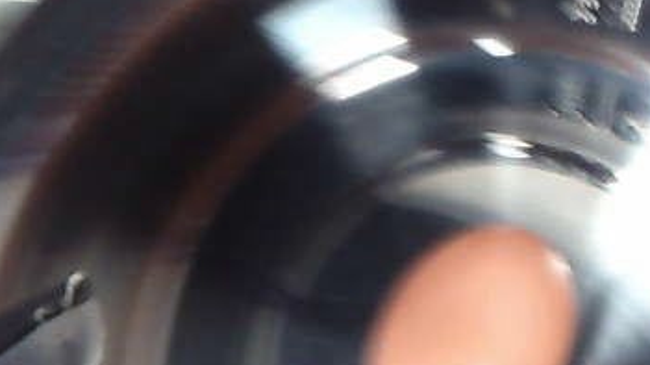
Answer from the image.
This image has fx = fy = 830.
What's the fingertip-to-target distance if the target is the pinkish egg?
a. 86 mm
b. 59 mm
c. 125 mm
b

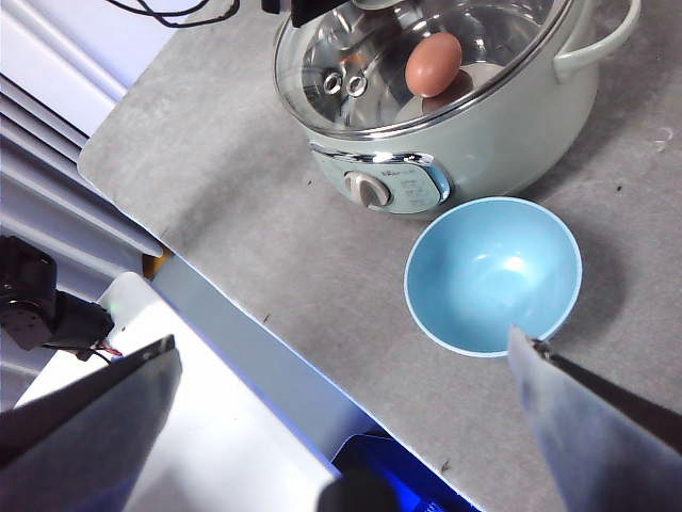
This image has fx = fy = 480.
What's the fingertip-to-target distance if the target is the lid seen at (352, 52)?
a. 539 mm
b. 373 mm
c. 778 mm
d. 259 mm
b

